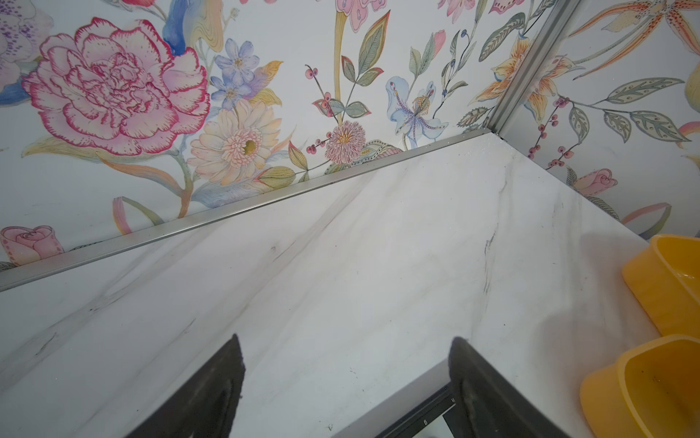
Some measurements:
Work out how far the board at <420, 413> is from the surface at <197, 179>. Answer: The distance is about 38.9 centimetres.
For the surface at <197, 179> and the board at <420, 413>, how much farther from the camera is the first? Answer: 13.2 centimetres behind.
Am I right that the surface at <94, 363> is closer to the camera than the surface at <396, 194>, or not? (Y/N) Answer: Y
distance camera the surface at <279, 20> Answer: About 29.6 centimetres.
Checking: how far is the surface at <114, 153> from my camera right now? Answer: Maybe 29.2 centimetres.
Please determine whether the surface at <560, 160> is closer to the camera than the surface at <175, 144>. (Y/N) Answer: N
